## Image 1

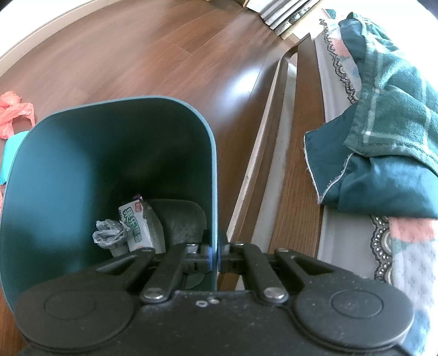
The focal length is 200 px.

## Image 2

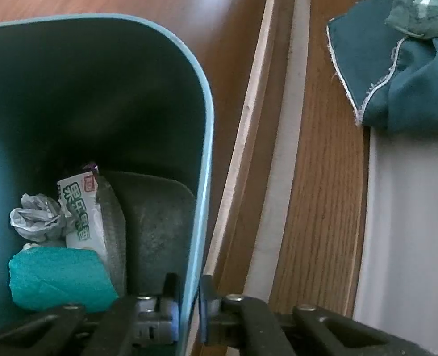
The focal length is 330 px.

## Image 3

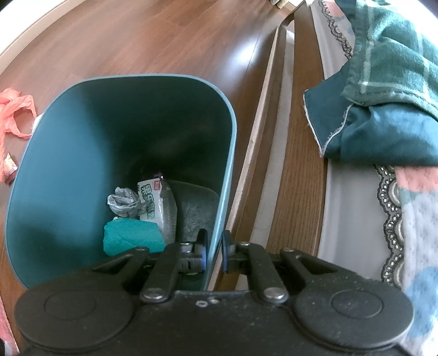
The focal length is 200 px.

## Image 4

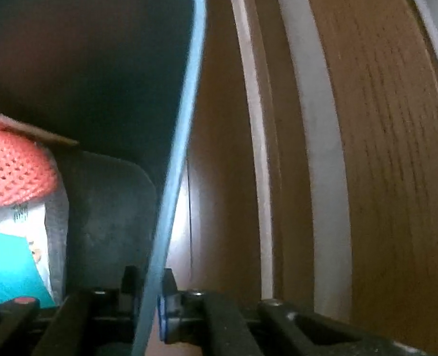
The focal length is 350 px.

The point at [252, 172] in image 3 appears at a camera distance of 54.5 cm.
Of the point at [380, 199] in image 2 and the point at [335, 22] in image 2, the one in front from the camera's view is the point at [380, 199] in image 2.
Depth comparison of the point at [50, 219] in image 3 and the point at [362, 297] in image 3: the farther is the point at [50, 219] in image 3.
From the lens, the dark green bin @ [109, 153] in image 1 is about 21.9 cm away.
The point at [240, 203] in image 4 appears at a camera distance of 38.1 cm.
